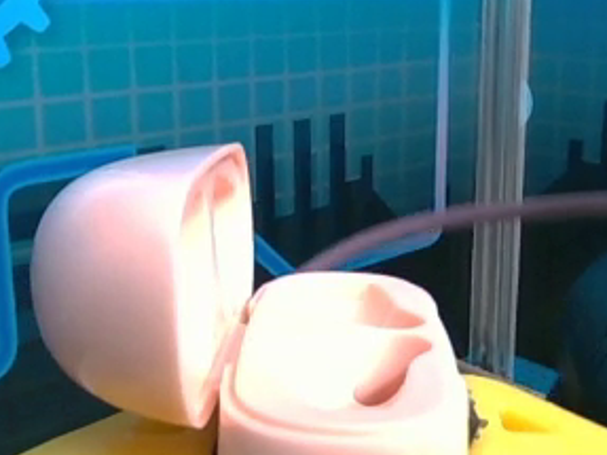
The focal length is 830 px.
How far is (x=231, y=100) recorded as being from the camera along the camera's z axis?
682 millimetres

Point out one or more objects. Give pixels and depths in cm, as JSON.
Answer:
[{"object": "pink charging case", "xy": [341, 451], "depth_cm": 6.1}]

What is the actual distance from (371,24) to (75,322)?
0.73 metres

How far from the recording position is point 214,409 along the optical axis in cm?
7.7

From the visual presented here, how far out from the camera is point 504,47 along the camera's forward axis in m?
0.86

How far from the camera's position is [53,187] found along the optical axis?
0.60m

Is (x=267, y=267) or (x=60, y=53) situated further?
(x=267, y=267)

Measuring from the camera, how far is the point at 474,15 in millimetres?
864

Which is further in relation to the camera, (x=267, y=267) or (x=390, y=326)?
(x=267, y=267)

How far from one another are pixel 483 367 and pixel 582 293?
2.494 ft

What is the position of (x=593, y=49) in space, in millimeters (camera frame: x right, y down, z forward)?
(295, -180, 813)

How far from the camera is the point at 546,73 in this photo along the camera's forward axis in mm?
859

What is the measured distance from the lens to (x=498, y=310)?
3.111ft

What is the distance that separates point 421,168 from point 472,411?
0.79 meters

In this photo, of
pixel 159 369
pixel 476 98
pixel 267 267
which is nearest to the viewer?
pixel 159 369

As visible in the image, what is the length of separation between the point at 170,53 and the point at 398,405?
59.9cm

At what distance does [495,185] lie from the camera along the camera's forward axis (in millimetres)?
912

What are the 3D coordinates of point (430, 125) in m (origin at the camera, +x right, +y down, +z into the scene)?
(0.133, -0.107, 0.854)
